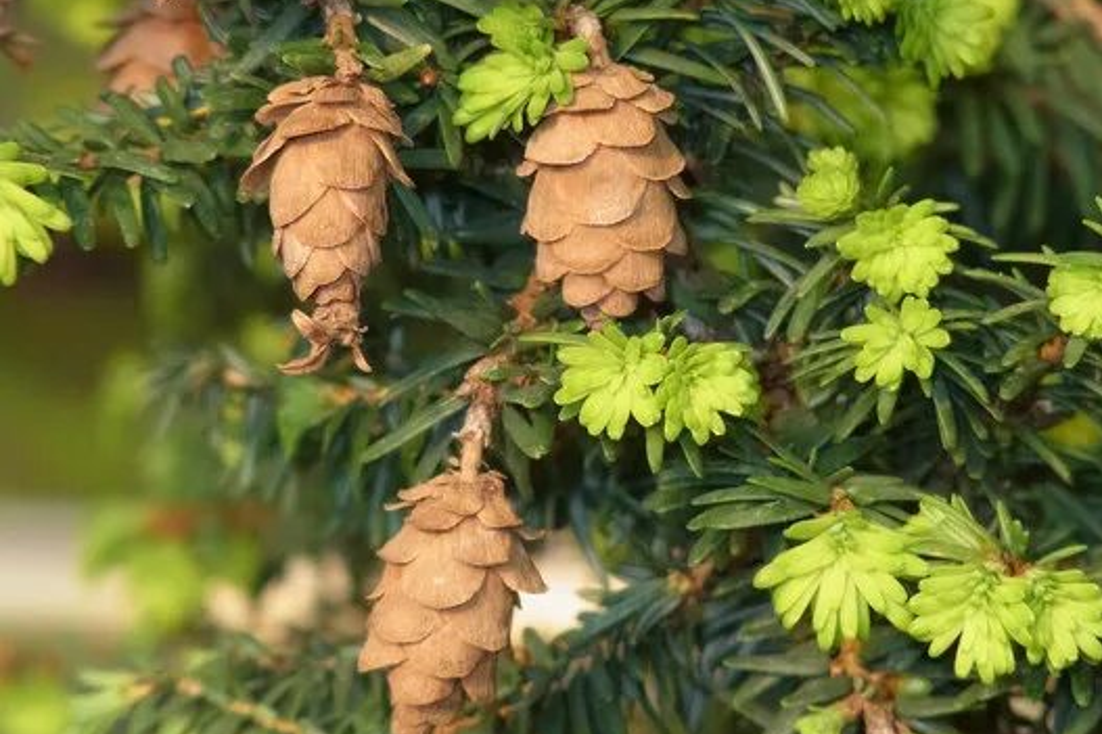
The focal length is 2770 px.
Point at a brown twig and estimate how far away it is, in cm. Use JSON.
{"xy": [479, 413], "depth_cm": 22.4}
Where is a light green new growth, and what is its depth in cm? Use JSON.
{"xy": [841, 576], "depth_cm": 21.7}
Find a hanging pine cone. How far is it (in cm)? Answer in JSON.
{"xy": [327, 199], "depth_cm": 21.2}
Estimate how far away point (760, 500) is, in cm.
22.8
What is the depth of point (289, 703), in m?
0.254
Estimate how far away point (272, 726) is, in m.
0.248
